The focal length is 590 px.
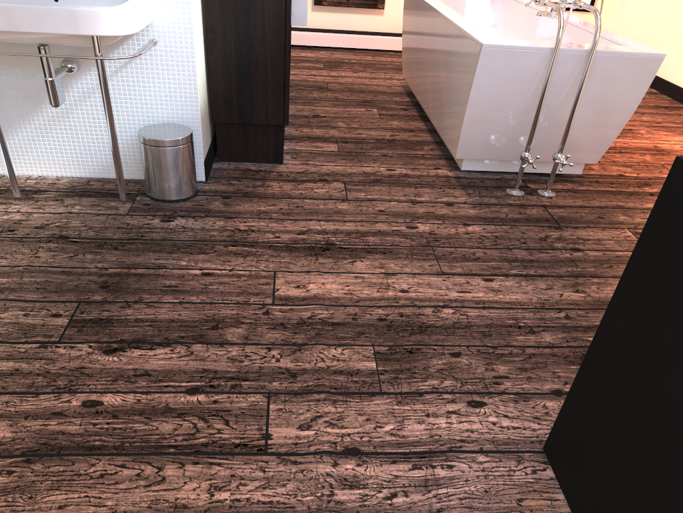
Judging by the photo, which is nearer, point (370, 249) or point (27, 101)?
point (370, 249)

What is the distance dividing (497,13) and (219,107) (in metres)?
2.52

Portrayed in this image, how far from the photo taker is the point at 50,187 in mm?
2559

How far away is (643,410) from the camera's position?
106cm

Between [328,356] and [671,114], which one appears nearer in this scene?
[328,356]

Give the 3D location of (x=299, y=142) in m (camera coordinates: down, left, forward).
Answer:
(-0.76, 0.23, 3.26)

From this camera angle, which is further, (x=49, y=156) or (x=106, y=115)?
(x=49, y=156)

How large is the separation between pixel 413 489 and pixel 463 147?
1927mm

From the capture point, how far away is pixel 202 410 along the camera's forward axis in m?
1.51

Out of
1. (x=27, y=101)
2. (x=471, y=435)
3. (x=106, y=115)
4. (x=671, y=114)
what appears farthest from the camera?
(x=671, y=114)

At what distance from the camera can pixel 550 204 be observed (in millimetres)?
2746

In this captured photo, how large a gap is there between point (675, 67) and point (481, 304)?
3.90 m

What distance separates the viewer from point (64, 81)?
95.4 inches

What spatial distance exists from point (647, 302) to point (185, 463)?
1037 mm

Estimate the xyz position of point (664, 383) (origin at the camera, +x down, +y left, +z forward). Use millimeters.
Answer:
(176, -549, 1004)

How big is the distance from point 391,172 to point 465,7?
80.7 inches

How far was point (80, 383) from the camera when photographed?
156 centimetres

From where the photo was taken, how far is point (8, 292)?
188 centimetres

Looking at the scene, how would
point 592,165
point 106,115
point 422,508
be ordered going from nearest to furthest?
point 422,508 < point 106,115 < point 592,165

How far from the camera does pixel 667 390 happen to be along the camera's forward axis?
39.3 inches

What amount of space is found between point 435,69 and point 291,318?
203 centimetres

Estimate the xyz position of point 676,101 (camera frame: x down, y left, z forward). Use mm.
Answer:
(-1388, -2614, 4609)

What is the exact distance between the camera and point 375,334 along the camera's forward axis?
1.82 meters
